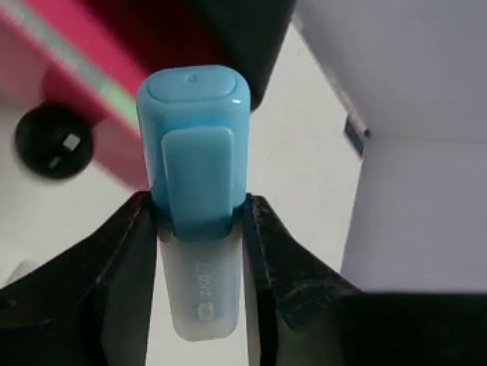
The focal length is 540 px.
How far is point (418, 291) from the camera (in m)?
0.869
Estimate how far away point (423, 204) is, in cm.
92.9
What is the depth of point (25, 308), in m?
0.072
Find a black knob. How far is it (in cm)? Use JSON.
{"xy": [55, 141], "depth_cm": 19.9}
